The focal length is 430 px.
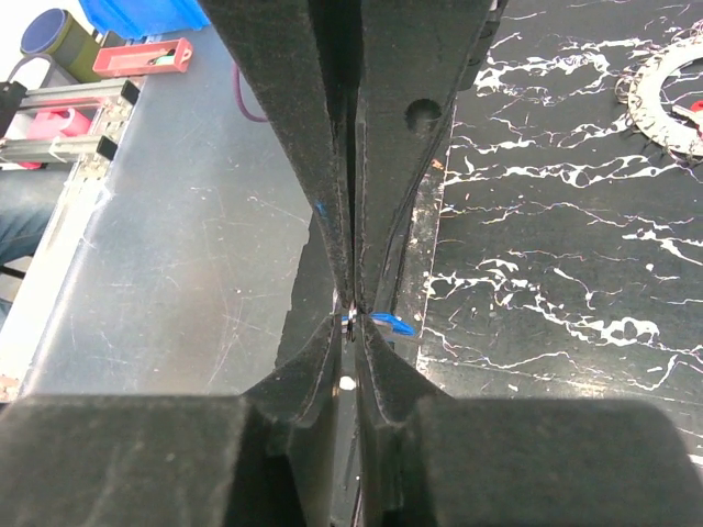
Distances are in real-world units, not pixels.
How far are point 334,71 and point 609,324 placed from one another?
38.1 centimetres

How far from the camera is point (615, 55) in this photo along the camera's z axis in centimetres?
46.2

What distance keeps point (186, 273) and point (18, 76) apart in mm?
1969

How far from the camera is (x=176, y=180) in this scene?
24.55 inches

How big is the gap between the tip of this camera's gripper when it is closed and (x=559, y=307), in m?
0.32

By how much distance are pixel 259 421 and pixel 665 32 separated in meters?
0.60

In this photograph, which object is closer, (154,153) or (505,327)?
(505,327)

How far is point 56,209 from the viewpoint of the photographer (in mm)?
697

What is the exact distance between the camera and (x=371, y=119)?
0.10 metres

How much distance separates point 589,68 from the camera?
46.7cm

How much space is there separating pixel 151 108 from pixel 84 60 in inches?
65.06

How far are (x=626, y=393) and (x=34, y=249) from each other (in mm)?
998

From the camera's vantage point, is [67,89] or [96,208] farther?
[67,89]

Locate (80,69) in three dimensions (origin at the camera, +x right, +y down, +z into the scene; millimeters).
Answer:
(-1221, -892, 1915)

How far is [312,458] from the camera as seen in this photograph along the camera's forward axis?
6.5 cm

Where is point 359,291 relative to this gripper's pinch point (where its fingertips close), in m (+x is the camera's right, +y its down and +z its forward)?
(0.004, -0.012, -0.007)

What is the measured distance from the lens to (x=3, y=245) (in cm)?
82.2

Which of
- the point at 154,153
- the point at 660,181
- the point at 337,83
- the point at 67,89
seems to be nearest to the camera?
the point at 337,83

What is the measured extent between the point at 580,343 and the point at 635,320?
50 millimetres

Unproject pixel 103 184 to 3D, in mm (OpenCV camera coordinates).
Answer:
(-393, -131, 676)

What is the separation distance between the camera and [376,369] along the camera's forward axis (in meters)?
0.10

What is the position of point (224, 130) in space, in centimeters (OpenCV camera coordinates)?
(-18.6, -20.1, 62.5)

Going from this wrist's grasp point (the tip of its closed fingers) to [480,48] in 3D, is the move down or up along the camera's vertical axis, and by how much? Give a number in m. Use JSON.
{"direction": "up", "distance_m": 0.080}

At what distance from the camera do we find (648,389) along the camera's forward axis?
35.4cm

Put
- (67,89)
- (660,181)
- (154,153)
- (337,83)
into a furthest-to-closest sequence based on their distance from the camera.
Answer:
(67,89) > (154,153) > (660,181) > (337,83)

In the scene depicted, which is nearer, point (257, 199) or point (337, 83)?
point (337, 83)

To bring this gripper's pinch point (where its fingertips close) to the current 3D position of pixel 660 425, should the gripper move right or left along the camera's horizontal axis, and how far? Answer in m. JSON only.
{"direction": "right", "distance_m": 0.025}
